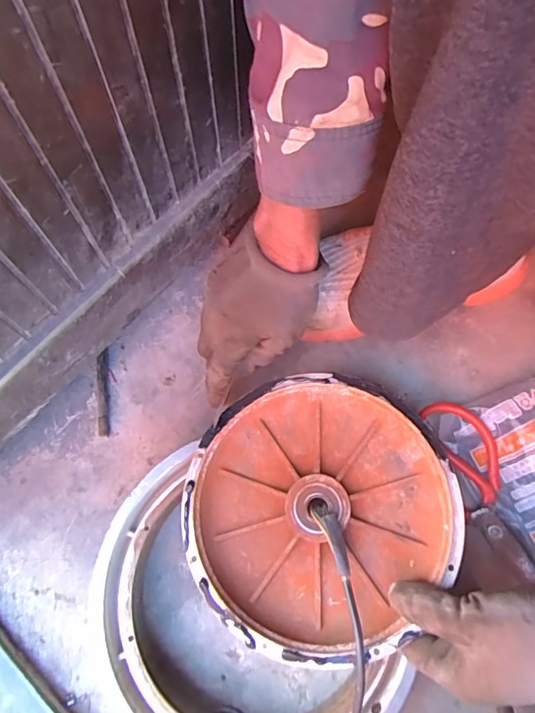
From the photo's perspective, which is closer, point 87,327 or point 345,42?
point 345,42

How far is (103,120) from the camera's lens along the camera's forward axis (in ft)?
0.984

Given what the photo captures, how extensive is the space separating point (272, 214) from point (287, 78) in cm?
10.0

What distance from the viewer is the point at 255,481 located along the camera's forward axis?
40.2cm

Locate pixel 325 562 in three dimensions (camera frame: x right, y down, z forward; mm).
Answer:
(47, 166, 377)

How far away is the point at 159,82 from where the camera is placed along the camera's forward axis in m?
0.319

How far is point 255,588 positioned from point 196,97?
386 mm

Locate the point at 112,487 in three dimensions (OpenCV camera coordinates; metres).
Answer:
(-0.146, 0.123, 0.439)

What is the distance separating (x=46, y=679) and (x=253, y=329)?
1.093 ft

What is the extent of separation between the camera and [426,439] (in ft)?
1.241

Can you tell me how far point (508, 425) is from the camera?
0.439 m

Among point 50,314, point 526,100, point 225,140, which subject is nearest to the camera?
point 526,100

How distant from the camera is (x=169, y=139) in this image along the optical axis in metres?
0.363

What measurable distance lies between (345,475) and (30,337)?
28.0 centimetres

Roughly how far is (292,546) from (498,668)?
158 millimetres

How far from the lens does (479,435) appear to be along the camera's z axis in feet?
1.455

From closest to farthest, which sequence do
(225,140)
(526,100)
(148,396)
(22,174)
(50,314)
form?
(526,100), (22,174), (50,314), (225,140), (148,396)

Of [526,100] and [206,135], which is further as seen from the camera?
[206,135]

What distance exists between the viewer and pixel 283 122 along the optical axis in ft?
0.982

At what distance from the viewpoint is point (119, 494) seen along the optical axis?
0.438 meters

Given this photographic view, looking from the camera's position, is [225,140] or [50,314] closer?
[50,314]

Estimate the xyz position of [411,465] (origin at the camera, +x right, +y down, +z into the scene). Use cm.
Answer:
(12.0, 9.1, 39.1)

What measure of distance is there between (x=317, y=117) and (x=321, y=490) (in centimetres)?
27.7
